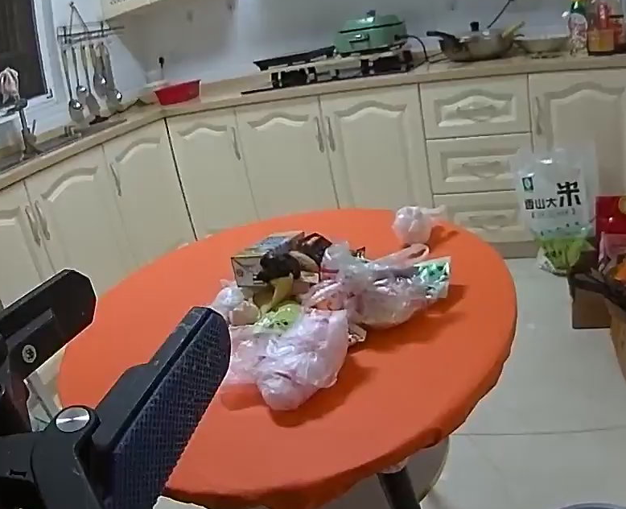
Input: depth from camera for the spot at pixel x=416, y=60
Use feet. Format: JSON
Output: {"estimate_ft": 6.4}
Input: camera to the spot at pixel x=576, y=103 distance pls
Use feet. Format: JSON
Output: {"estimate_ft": 5.0}
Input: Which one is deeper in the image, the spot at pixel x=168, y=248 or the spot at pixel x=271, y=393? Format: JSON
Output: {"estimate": "spot at pixel x=168, y=248"}
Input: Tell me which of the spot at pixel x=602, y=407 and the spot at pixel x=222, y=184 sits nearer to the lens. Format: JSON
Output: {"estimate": "spot at pixel x=602, y=407"}
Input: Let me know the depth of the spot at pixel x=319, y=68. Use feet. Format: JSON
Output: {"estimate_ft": 6.8}
